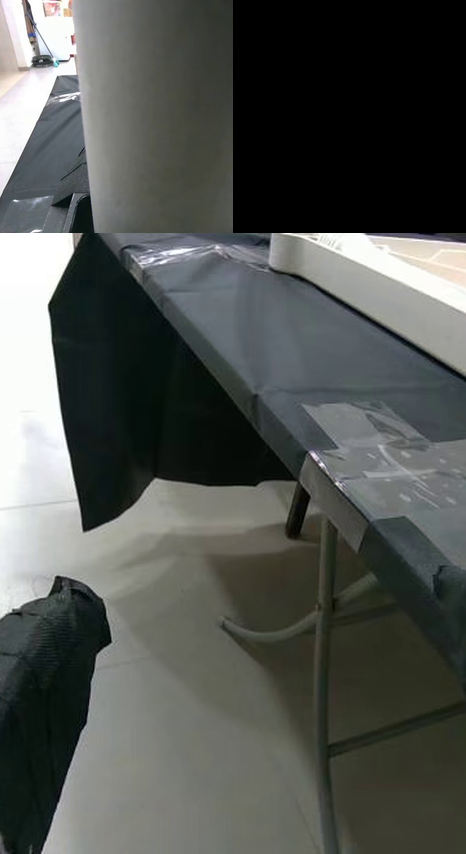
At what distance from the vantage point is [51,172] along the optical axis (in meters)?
0.334

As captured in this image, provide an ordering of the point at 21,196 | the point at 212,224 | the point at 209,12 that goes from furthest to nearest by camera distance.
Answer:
the point at 21,196, the point at 212,224, the point at 209,12

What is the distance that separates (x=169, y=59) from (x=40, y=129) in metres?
0.452

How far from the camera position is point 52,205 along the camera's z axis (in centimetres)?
6.7

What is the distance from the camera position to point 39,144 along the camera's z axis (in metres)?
0.403

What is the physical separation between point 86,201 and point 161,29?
57 mm

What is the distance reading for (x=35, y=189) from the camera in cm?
30.5

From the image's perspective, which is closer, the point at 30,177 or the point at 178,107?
the point at 178,107

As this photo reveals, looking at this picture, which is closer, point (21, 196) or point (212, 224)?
point (212, 224)

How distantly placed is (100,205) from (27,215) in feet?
0.836

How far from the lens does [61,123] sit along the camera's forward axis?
0.469 meters

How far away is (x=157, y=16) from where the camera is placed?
0.120 feet

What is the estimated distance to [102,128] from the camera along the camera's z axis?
0.051 meters

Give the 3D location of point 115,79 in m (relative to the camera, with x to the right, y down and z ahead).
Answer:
(0.000, -0.008, 0.044)

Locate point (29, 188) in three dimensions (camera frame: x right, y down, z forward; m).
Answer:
(-0.132, 0.109, 0.307)

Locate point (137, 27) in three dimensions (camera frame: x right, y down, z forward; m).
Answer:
(0.004, -0.017, 0.038)

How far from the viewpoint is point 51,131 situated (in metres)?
0.442

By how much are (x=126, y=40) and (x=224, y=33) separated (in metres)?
0.018

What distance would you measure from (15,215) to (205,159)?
29.5 cm

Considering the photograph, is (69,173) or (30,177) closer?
(69,173)

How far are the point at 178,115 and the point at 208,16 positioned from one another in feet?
0.065

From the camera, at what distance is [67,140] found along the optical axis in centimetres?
41.3

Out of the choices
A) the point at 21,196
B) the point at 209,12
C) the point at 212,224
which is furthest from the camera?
the point at 21,196
